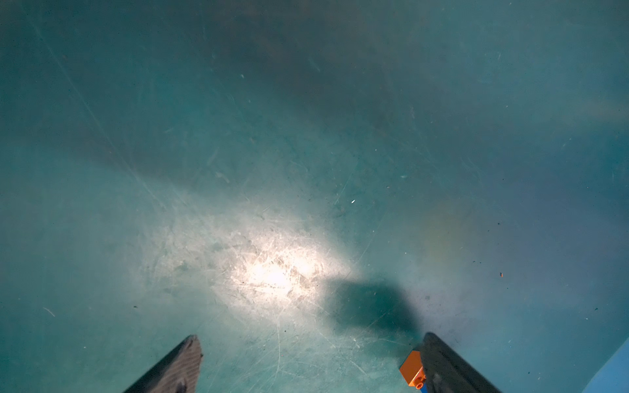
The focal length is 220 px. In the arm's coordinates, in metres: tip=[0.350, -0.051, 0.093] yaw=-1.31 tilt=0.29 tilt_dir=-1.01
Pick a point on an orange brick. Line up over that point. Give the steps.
Orange brick: pixel (412, 369)
Spot straight below the gripper: (282, 237)
Gap right in the image ~ 0.149 m
Gap up in the image ~ -0.193 m
Image right, in the arm's axes = (cos(yaw), sin(yaw)) = (cos(-1.31), sin(-1.31)) = (0.258, -0.966)
Image up, in the arm's axes = (-sin(yaw), cos(yaw)) = (0.966, 0.258)
Move = gap right * image right + gap up * image up = 0.149 * (0.258, -0.966) + (-0.193) * (0.966, 0.258) = (-0.148, -0.194) m
Goal = tip + move = (0.350, -0.051) + (-0.148, -0.194) = (0.202, -0.245) m
Length of the move = sqrt((-0.148)**2 + (-0.194)**2) = 0.244 m
Already lined up (within 0.02 m)? 0.244 >= 0.02, so no
